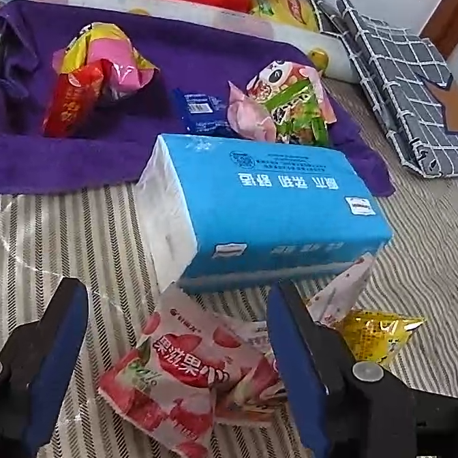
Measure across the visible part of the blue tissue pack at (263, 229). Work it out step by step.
Real size ≈ 9.2 cm
Endpoints: (263, 142), (263, 284)
Size in pixels = 284 − 142 = 142 px
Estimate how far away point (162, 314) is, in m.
0.21
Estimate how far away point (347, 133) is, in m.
0.39
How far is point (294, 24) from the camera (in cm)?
55.1
